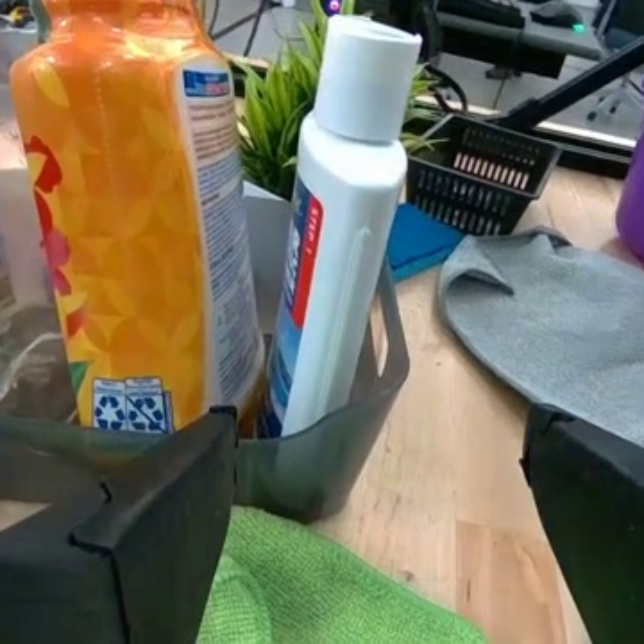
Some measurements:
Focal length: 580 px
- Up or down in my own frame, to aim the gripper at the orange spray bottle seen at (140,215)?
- Move up.
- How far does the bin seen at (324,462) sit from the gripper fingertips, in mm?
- approx 109 millimeters
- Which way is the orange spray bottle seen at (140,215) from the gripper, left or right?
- Confirmed: left.
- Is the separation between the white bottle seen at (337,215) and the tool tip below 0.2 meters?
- yes
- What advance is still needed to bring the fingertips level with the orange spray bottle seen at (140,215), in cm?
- The orange spray bottle seen at (140,215): 8.7 centimeters.
